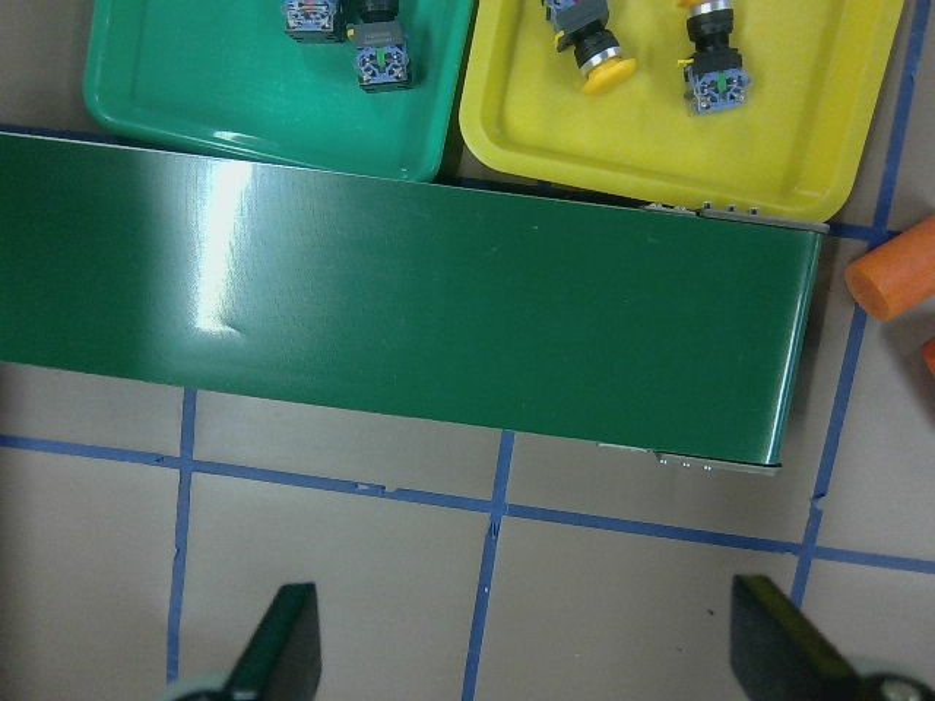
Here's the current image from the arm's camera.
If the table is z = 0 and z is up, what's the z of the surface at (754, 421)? 0.073 m
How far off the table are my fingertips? 0.347 m
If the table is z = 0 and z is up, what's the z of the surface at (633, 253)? 0.069 m
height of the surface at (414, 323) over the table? 0.070 m
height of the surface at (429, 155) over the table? 0.022 m
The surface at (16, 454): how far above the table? 0.000 m
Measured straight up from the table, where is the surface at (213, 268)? 0.069 m
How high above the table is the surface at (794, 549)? 0.000 m
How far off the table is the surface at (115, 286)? 0.070 m
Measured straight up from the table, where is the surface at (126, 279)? 0.070 m
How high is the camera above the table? 0.496 m
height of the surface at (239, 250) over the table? 0.069 m
